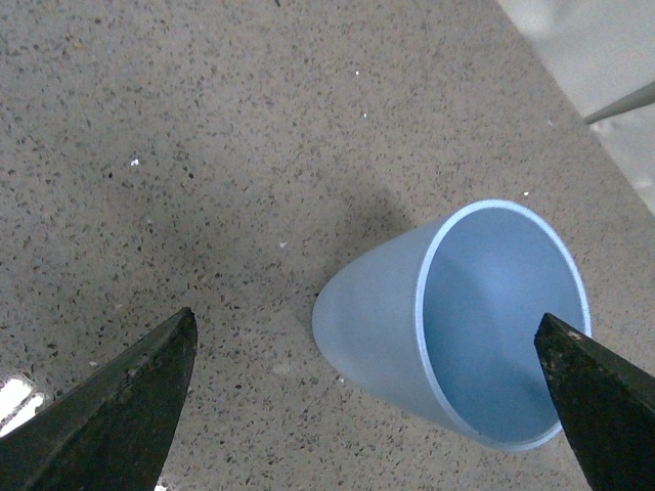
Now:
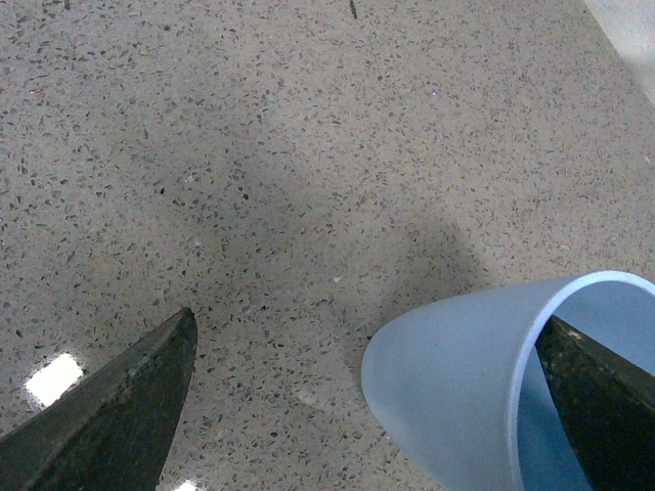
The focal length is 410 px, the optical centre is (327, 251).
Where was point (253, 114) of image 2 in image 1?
[190, 99]
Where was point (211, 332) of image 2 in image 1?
[170, 301]
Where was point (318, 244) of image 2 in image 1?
[263, 215]
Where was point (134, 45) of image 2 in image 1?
[67, 38]
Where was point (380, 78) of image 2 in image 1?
[306, 60]
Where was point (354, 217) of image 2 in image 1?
[293, 188]
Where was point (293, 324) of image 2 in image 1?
[246, 288]
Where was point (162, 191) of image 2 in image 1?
[110, 175]
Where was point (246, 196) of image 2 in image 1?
[191, 175]
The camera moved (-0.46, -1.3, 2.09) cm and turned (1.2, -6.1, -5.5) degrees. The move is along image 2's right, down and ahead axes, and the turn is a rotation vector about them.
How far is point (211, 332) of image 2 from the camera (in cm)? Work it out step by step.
Same point in image 1: (170, 301)
Lens distortion: small
Corrected for the turn = (170, 301) rotated by (-1.2, 6.1, 5.5) degrees = (214, 295)
Shift in y = 295 - 332 = -37 px
Pixels from centre = 295 - 251 = 44 px
Depth = (focal length · move down - pixels from centre · move ahead) / shift = (410 · (-1.3) - 44 · 2.09) / (-37) = (-533 - 91.96) / (-37) = -624.96 / (-37) = 16.9 cm
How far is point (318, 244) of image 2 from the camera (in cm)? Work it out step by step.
Same point in image 1: (263, 215)
Lens distortion: small
Corrected for the turn = (263, 215) rotated by (-1.2, 6.1, 5.5) degrees = (310, 220)
Shift in y = 220 - 244 = -24 px
Pixels from centre = 220 - 251 = -31 px
Depth = (focal length · move down - pixels from centre · move ahead) / shift = (410 · (-1.3) - (-31) · 2.09) / (-24) = (-533 - (-64.79)) / (-24) = -468.21 / (-24) = 19.5 cm
